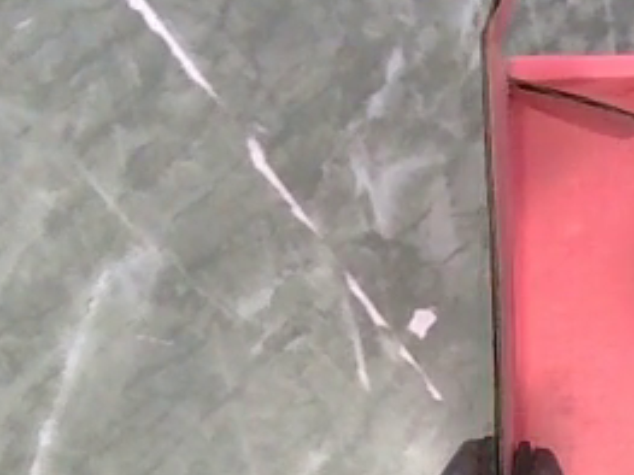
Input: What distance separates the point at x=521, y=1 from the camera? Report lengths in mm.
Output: Close to 268 millimetres.
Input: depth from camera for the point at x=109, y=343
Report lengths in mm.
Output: Looks like 280 millimetres.
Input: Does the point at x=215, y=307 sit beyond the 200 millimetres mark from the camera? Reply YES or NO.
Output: YES.
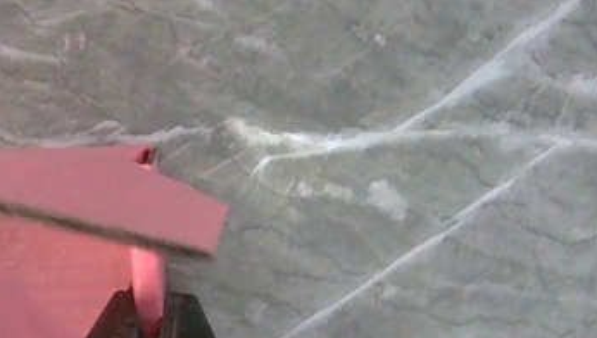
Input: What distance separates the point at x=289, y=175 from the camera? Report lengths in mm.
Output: Close to 147 millimetres.
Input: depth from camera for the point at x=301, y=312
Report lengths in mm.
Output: Looks like 152 millimetres.
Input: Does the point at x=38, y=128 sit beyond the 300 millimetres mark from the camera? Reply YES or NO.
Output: NO.
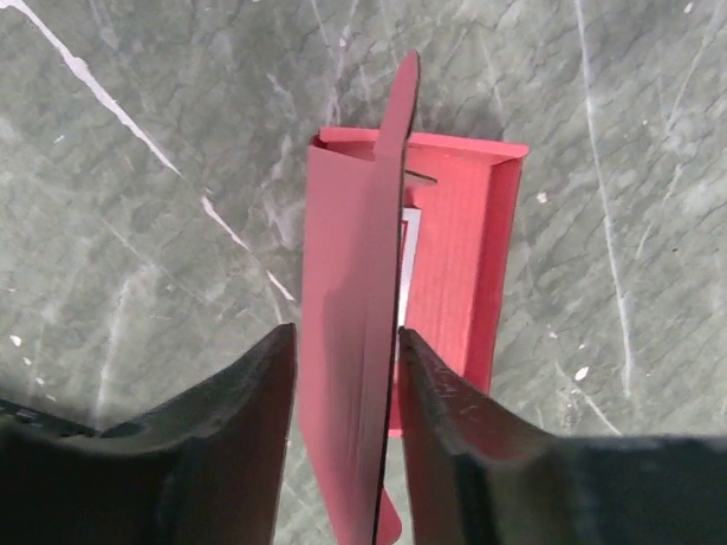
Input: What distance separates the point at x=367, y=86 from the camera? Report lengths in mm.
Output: Close to 208 millimetres.
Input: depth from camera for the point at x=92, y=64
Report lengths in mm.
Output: Looks like 193 millimetres.
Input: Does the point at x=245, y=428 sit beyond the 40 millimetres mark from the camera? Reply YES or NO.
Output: YES.
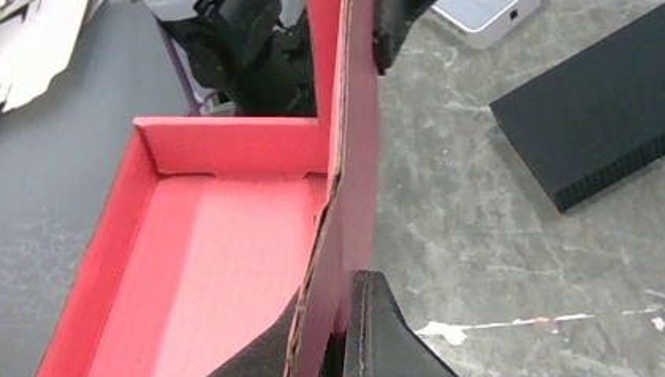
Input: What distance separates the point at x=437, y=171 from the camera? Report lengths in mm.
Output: Close to 530 millimetres.
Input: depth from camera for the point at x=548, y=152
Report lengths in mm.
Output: Looks like 462 millimetres.
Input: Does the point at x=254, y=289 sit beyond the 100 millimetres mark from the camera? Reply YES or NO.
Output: YES.
